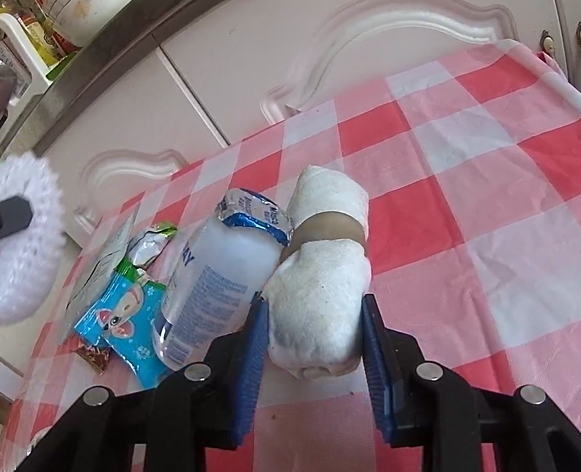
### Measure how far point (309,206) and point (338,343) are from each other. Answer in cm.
6.2

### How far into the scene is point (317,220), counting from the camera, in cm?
13.7

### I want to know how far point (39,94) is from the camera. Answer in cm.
34.7

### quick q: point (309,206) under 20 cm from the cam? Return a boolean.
true

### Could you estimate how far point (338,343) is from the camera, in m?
0.104

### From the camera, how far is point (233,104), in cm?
35.8

